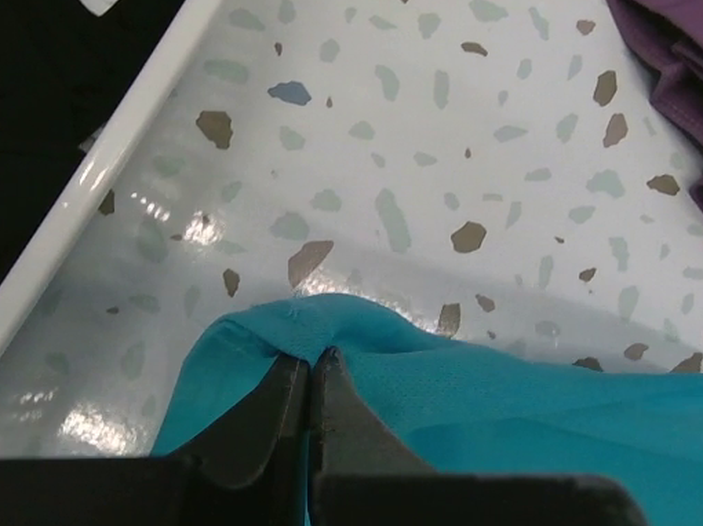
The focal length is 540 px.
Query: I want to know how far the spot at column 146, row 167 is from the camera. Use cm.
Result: 23.8
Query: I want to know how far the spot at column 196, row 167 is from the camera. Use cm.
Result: 24.2
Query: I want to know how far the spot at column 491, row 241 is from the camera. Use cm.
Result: 26.7
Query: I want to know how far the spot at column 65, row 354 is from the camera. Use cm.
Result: 22.7
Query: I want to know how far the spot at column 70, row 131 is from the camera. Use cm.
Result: 20.2
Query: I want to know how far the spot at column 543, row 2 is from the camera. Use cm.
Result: 28.0
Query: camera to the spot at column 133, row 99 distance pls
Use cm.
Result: 15.4
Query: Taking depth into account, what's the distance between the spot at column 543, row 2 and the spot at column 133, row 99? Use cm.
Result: 22.4
